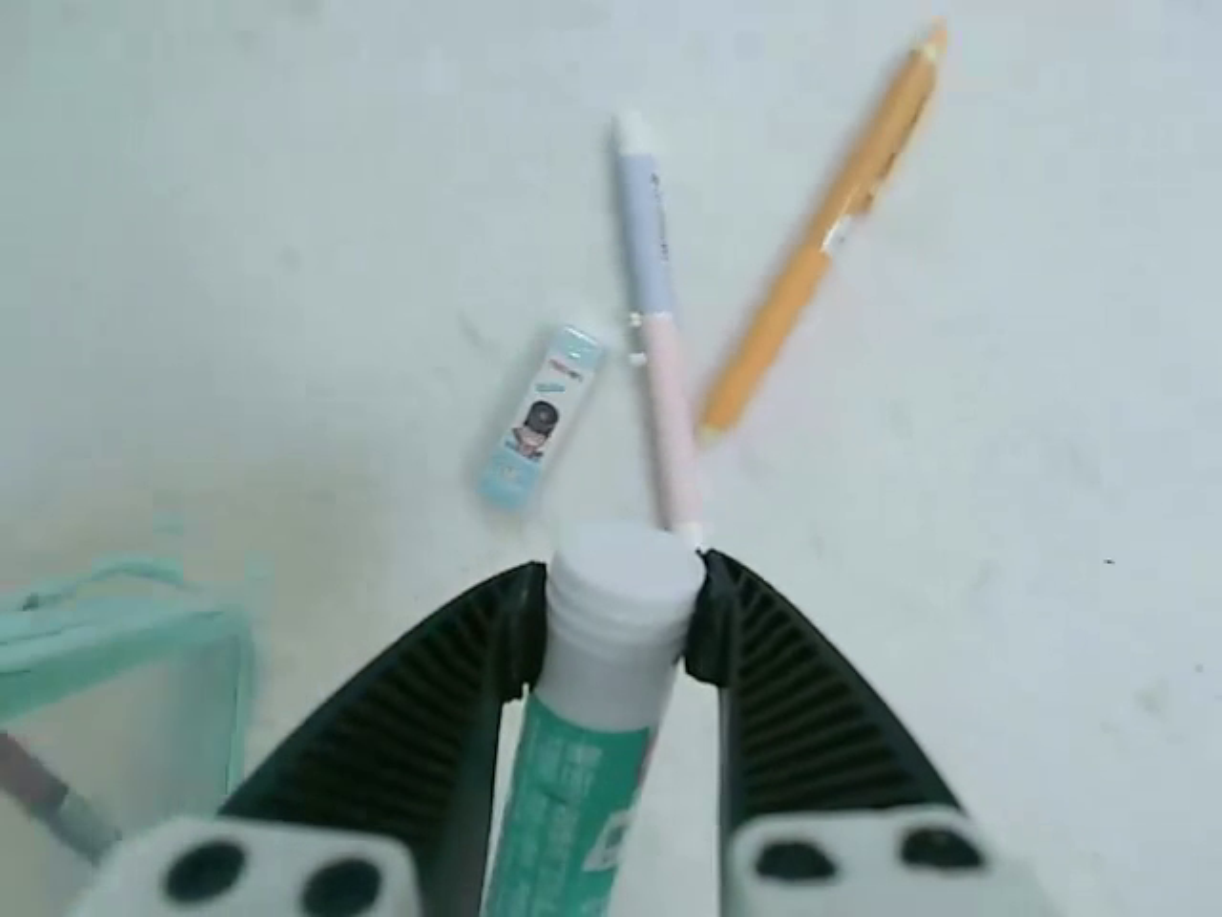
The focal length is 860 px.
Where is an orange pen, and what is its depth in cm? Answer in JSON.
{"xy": [881, 144], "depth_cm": 24.7}
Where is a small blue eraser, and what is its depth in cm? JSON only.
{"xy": [541, 425], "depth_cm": 26.9}
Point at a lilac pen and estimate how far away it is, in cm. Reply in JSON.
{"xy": [634, 144], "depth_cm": 25.4}
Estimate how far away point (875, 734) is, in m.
0.09
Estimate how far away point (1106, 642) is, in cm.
26.3
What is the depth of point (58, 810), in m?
0.29
